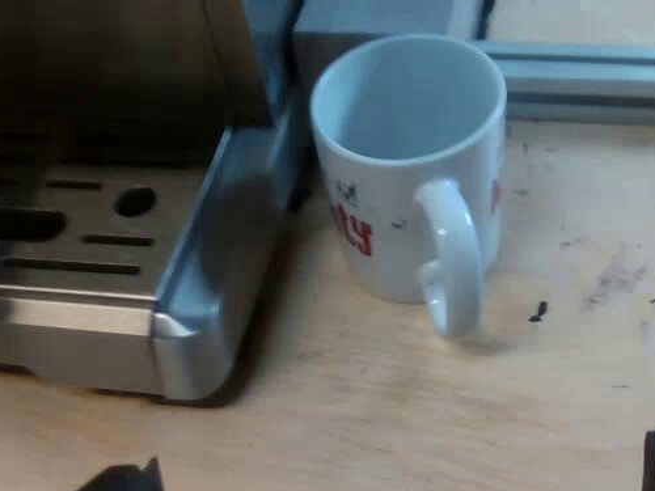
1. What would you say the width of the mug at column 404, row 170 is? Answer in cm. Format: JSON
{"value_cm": 7.8}
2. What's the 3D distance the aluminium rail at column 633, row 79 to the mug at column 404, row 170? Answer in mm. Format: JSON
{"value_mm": 177}
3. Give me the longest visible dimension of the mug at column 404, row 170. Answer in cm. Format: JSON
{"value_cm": 12.2}
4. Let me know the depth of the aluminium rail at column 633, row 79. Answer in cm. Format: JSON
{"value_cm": 42.4}
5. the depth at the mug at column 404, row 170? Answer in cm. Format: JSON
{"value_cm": 31.7}
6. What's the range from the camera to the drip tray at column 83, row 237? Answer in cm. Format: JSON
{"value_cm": 36.4}
